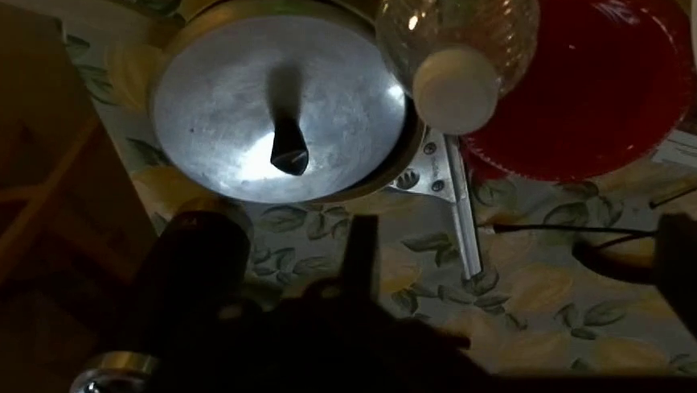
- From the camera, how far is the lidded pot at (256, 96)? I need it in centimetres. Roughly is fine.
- 34 centimetres.
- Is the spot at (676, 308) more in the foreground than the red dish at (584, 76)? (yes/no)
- Yes.
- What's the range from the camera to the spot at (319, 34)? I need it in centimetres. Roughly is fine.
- I'd estimate 31 centimetres.
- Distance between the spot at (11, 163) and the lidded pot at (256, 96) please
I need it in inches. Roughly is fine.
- Roughly 53 inches in a straight line.
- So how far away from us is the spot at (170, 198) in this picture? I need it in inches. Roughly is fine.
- That's 21 inches.
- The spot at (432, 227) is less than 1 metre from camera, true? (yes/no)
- Yes.
